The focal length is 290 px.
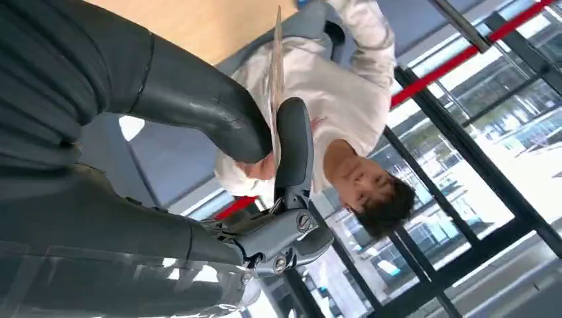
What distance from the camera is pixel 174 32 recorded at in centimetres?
52.8

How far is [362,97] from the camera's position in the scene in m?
0.929

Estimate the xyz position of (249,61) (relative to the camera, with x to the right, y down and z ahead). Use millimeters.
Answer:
(-102, -318, 910)

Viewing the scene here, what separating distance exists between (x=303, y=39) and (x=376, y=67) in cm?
26.3

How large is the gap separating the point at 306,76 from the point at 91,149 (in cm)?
98.4

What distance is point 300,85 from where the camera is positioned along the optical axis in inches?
36.71

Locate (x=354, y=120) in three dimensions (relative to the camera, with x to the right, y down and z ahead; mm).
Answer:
(233, -132, 921)

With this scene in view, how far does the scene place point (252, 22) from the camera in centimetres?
62.6

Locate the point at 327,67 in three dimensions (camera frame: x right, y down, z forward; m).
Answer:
(0.152, -0.310, 0.944)

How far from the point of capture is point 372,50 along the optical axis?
92.1cm

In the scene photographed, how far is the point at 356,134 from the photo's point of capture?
0.916 meters

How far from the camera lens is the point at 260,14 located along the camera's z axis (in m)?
0.623

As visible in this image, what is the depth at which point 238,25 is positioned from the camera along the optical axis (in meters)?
0.613

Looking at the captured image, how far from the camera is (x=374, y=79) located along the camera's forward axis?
3.080 feet
